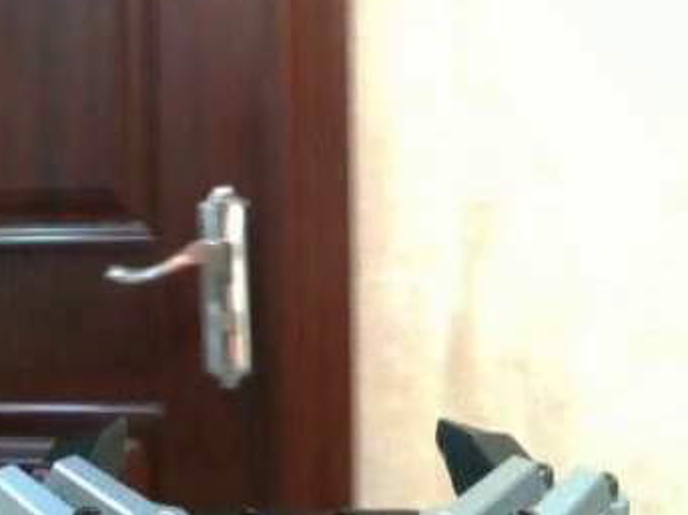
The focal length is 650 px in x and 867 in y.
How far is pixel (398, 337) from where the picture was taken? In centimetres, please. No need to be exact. Roughly 55 centimetres
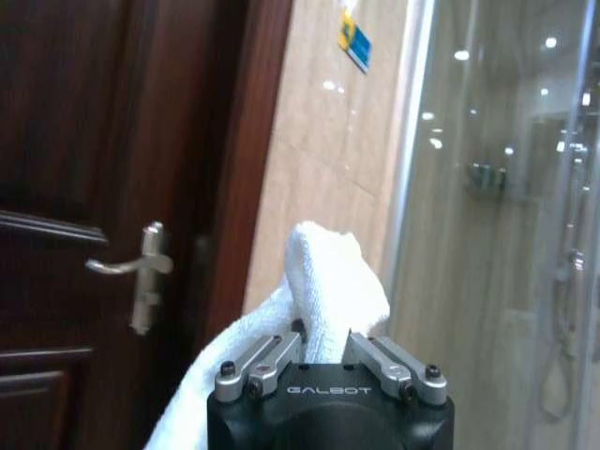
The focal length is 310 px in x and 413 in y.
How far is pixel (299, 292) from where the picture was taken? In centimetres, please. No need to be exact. Roughly 18 centimetres
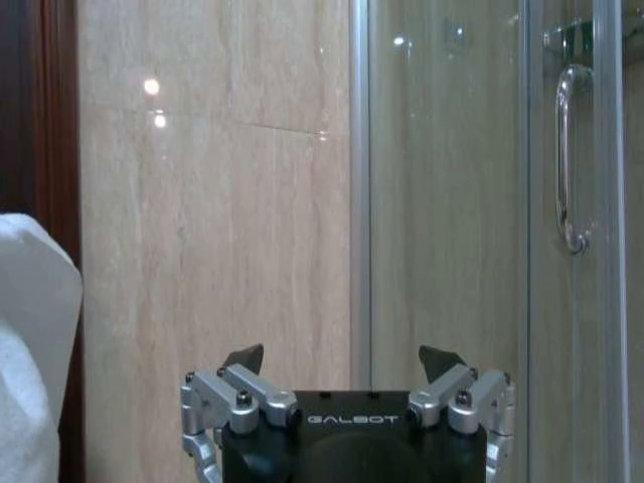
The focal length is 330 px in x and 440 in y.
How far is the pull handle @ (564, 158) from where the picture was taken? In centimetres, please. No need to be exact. Roughly 36 centimetres
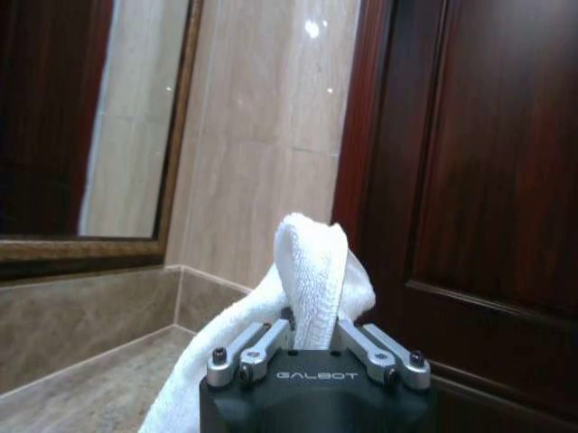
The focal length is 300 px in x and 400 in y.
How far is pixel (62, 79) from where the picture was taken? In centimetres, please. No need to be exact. Roughly 94 centimetres
